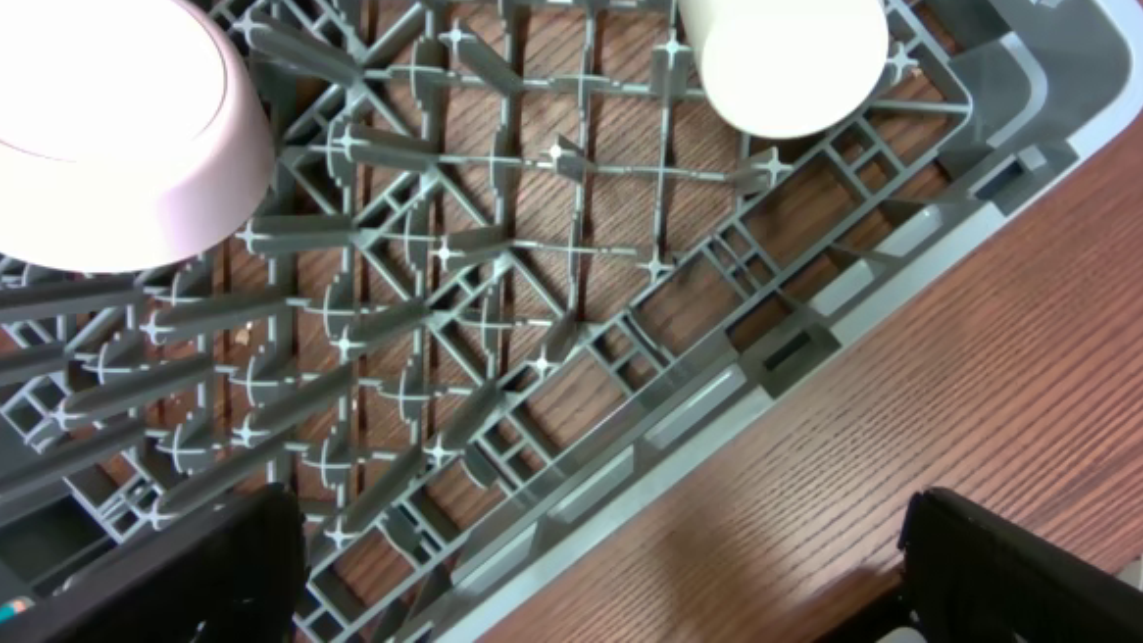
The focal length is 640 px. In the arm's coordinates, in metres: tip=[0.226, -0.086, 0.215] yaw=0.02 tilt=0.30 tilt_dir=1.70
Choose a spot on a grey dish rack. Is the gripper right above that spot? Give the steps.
Grey dish rack: pixel (1016, 16)
Where the gripper would land: (622, 305)
Error right in the picture ≈ 0.141 m
Error up in the picture ≈ 0.114 m
Picture right, in the arm's axes = (cos(yaw), sin(yaw)) = (cos(0.02), sin(0.02)) = (1.000, 0.020)
Picture up, in the arm's axes = (-sin(yaw), cos(yaw)) = (-0.020, 1.000)
Move = error right * picture right + error up * picture up = 0.141 * (1.000, 0.020) + 0.114 * (-0.020, 1.000) = (0.139, 0.117) m
Goal = tip + move = (0.226, -0.086) + (0.139, 0.117) = (0.365, 0.031) m
Length of the move = sqrt(0.139^2 + 0.117^2) = 0.182 m
Lined up (within 0.02 m)? 0.182 >= 0.02, so no
